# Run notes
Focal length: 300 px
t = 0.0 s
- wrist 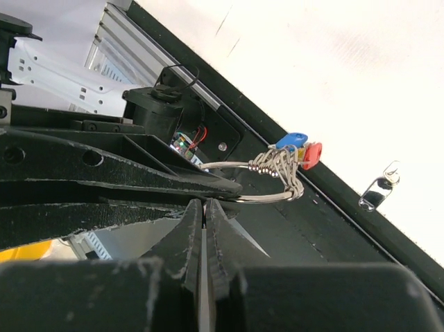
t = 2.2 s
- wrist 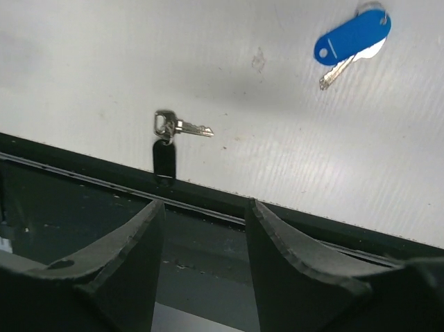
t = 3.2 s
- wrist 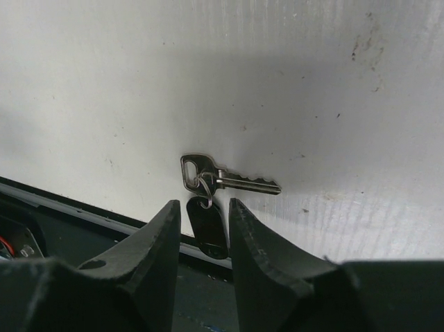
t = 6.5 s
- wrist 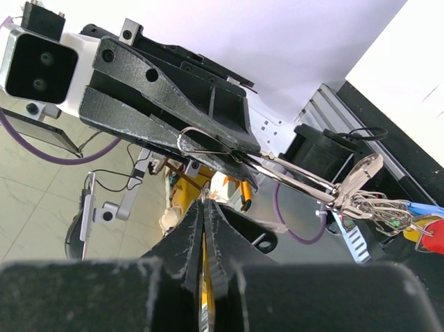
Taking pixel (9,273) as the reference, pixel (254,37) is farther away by 24 in.
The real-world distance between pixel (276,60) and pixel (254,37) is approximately 3 in.
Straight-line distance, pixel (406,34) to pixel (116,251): 99 in.
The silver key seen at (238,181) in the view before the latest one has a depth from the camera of 6 in.
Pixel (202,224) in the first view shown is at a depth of 4 in.
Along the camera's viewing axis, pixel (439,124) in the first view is 13 in out.
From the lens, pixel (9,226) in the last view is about 88 in away.
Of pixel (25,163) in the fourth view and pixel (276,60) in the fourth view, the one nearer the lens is pixel (276,60) in the fourth view.
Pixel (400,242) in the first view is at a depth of 15 in.
